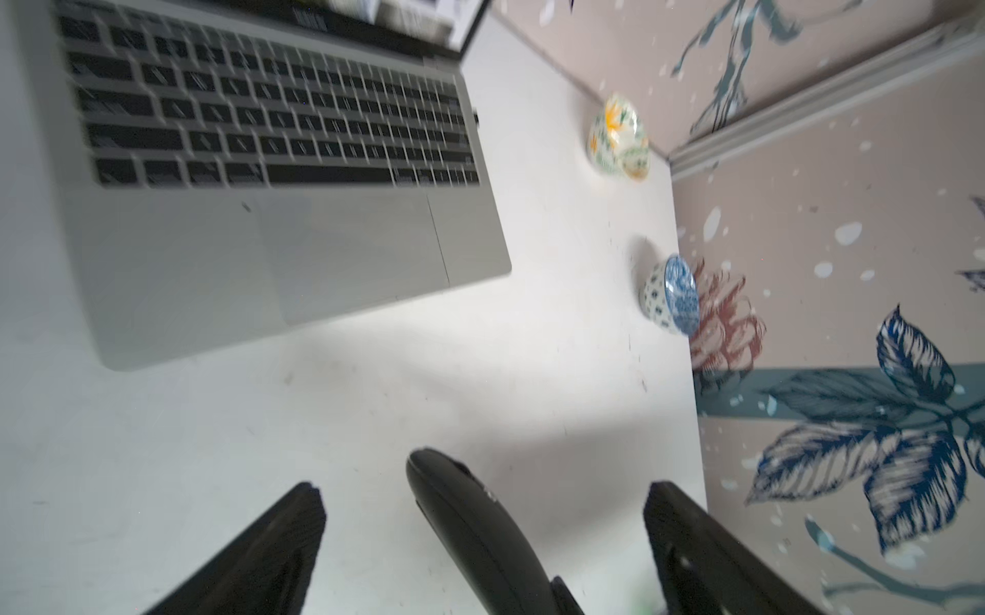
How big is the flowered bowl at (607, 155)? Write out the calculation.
Actual size ≈ 11.2 cm
Edges: (613, 173), (629, 102)
Apparent size = sqrt((629 - 613)^2 + (173 - 102)^2) = 73 px
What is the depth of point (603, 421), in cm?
45.0
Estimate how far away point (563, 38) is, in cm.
50.8
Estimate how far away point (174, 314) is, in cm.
20.1
